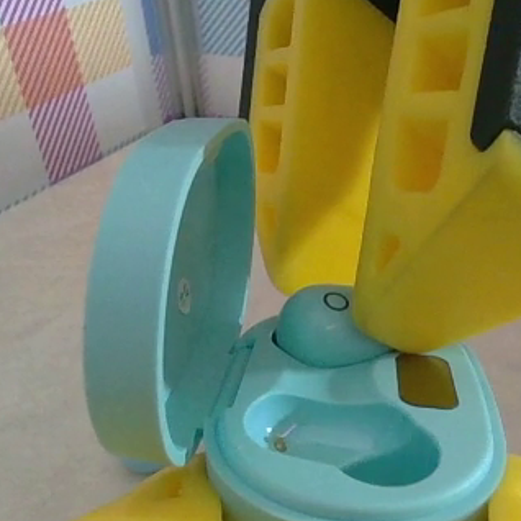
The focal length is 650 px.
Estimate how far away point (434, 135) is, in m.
0.086
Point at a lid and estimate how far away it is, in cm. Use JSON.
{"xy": [138, 285], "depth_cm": 6.1}
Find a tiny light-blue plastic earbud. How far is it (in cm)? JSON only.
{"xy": [317, 331], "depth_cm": 9.7}
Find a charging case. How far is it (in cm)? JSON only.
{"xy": [356, 454], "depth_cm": 8.4}
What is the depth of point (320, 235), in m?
0.119
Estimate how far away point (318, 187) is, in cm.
11.8
